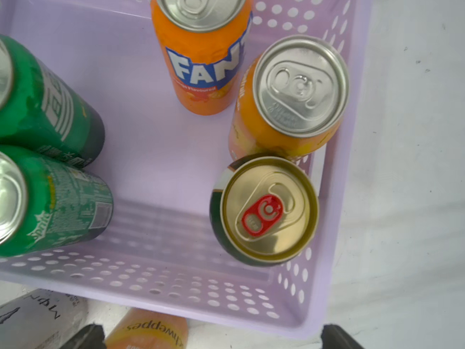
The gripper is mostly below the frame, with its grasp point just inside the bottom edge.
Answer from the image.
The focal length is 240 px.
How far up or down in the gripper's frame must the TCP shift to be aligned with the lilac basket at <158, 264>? In the gripper's own frame, the vertical correction needed to align with the lilac basket at <158, 264> is 7.3 cm down.
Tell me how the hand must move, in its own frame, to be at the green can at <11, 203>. The fingertips will meet the green can at <11, 203> after a gripper-frame move of 11.3 cm left, 2.8 cm up and 5.4 cm forward.
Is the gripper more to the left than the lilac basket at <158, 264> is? no
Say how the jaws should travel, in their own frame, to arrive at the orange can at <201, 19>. Move the gripper 0.8 cm left, 11.4 cm up and 10.4 cm forward.
